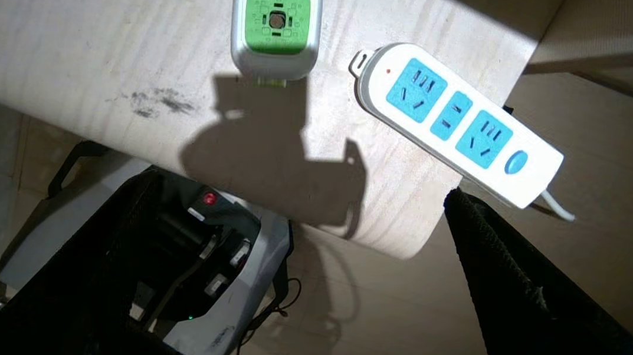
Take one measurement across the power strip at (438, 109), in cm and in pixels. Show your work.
True size ≈ 17.5 cm
Edges: (357, 54), (548, 183)
Apparent size = √((548 - 357)² + (183 - 54)²) = 230 px
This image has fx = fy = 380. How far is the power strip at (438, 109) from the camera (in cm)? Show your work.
Depth = focal length · true size / apparent size = 380 · 17.5 / 230 = 28.9 cm
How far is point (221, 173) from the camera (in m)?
0.330
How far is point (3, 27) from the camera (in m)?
0.280
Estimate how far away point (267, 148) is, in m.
0.325
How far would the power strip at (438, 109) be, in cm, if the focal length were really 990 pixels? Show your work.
Depth = focal length · true size / apparent size = 990 · 17.5 / 230 = 75.3 cm
